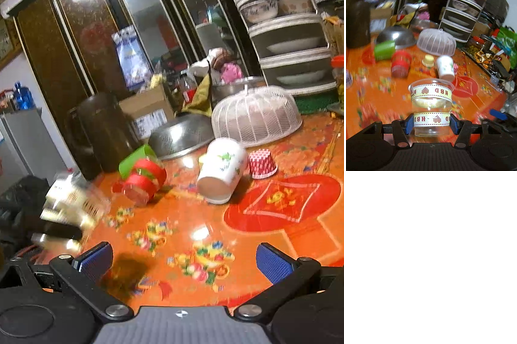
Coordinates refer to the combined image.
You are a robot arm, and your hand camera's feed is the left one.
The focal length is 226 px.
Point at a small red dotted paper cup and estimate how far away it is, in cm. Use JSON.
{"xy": [262, 164], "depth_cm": 33.3}
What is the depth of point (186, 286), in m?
0.225
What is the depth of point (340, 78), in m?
0.377
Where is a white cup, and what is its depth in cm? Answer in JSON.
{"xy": [222, 170], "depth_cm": 30.2}
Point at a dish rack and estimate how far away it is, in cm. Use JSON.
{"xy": [290, 48], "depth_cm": 47.0}
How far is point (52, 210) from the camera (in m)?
0.178
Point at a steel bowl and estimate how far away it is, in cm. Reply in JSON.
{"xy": [182, 137], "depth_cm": 60.5}
